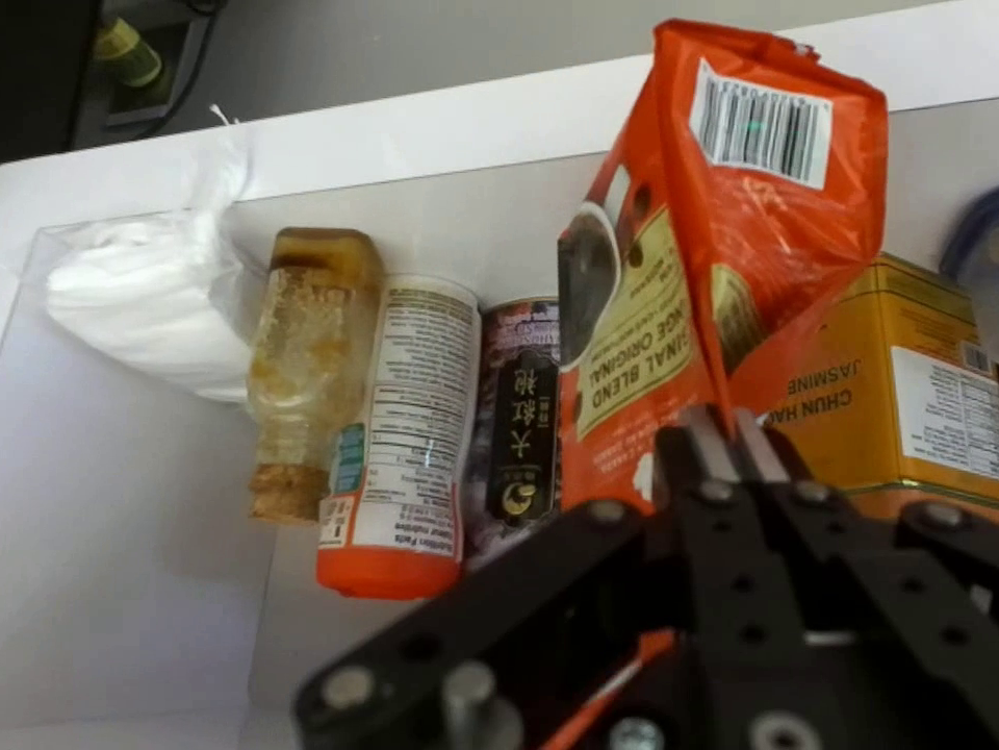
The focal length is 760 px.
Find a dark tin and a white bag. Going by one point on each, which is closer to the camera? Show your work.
Dark tin: pixel (515, 439), depth ≈ 34.5 cm
White bag: pixel (161, 291), depth ≈ 30.5 cm
Depths: 30.5 < 34.5
Closer to the camera: white bag
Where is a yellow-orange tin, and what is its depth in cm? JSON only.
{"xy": [930, 406], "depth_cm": 30.6}
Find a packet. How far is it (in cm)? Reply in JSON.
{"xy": [629, 365], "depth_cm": 18.7}
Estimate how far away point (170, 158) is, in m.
0.32
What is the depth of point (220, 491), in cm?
40.7
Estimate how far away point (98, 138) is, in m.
0.61
